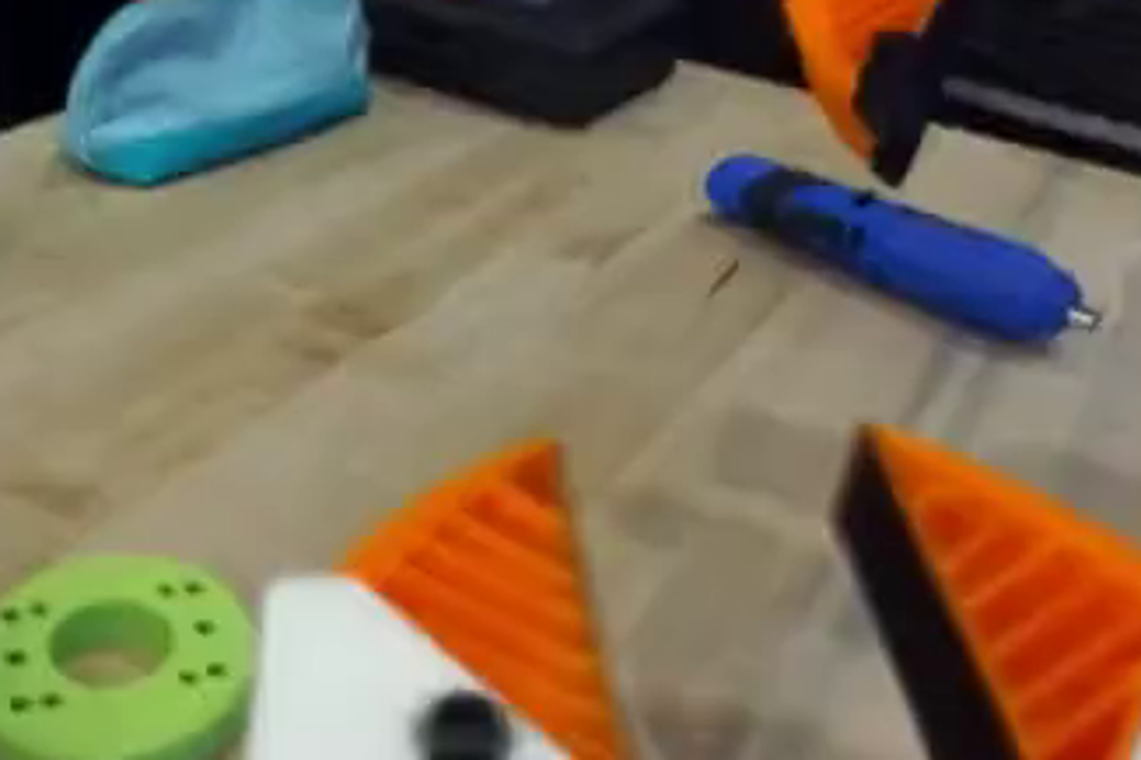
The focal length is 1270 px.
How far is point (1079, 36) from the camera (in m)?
1.65
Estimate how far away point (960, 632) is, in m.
0.14
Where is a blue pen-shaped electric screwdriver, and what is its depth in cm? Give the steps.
Pixel: (894, 250)
Opposite edges: (884, 294), (913, 208)
Apparent size = √((913 − 884)² + (294 − 208)²) = 91 px
Real size ≈ 4.6 cm
Distance = focal length × real size / apparent size = 1270 × 4.6 / 91 = 64.2 cm
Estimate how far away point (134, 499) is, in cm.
48.1
